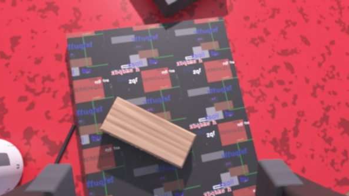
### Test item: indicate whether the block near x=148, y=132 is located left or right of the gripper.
Left

